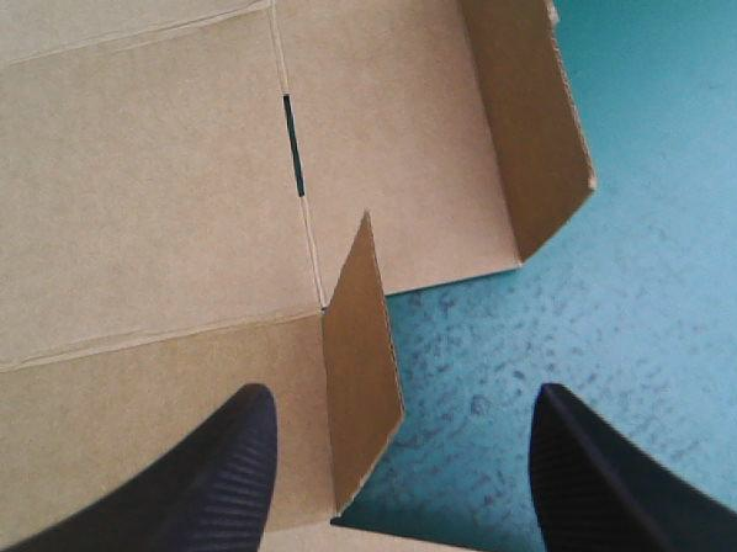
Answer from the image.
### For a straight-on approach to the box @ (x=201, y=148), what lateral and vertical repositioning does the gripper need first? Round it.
left by 11 cm / up by 2 cm

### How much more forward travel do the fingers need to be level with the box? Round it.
23 cm

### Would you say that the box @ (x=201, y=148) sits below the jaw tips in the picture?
no

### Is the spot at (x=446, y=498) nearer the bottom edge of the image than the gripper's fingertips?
yes

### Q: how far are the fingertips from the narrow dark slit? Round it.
25 cm

